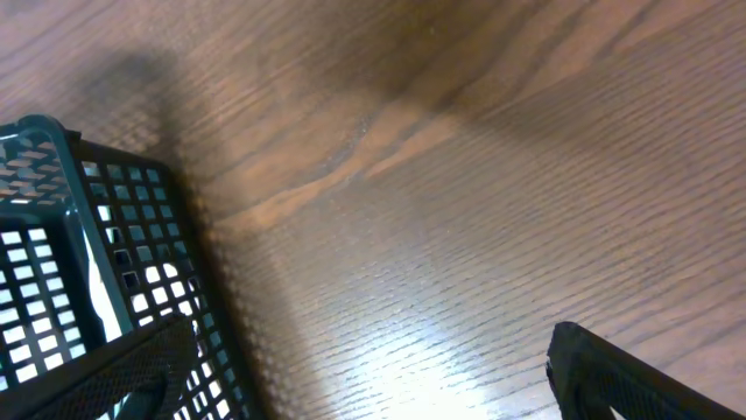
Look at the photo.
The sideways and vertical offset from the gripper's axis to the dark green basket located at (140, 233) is 12.8 centimetres to the left and 2.8 centimetres down.
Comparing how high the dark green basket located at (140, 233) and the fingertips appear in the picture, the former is higher.
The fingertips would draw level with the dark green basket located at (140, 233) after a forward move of 11.1 centimetres.
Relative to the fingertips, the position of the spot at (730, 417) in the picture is lower.
